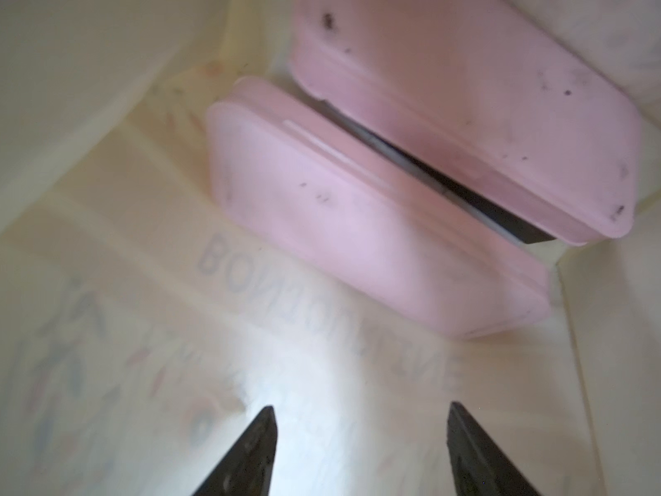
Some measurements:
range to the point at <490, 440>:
7.0 centimetres
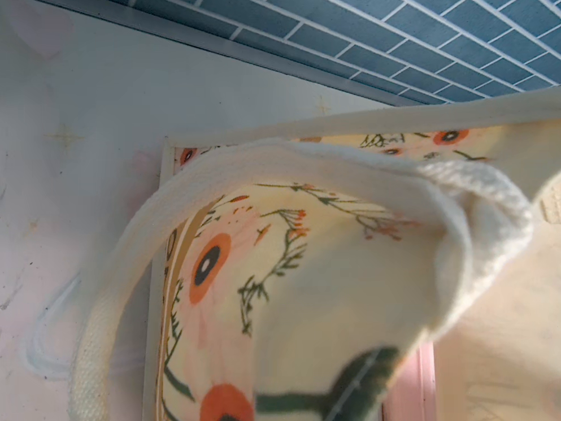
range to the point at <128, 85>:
36.1 centimetres
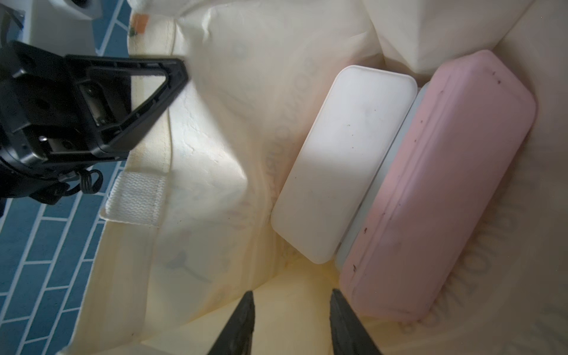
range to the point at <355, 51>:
20.0 centimetres
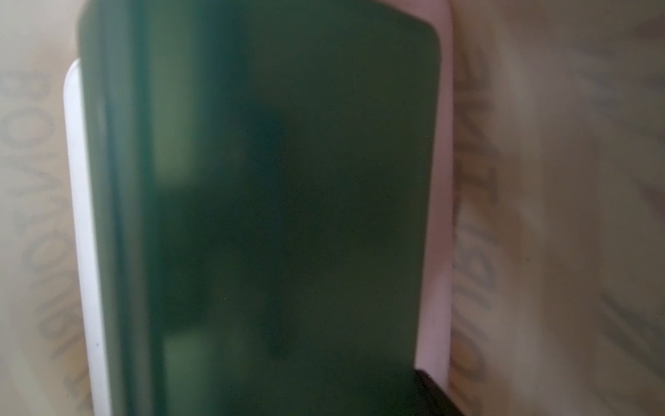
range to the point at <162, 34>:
5.0 centimetres
